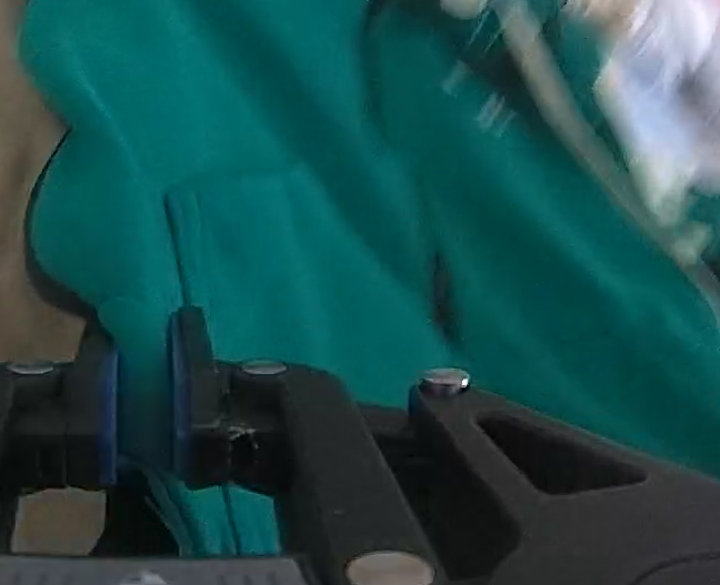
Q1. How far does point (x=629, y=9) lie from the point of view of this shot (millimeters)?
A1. 986

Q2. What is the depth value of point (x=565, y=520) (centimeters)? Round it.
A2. 7

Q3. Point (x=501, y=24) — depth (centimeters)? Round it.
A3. 64

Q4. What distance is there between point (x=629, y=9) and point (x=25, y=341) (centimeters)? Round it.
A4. 90

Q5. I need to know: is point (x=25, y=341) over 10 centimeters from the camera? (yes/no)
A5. yes

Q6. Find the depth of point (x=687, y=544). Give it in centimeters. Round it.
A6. 7

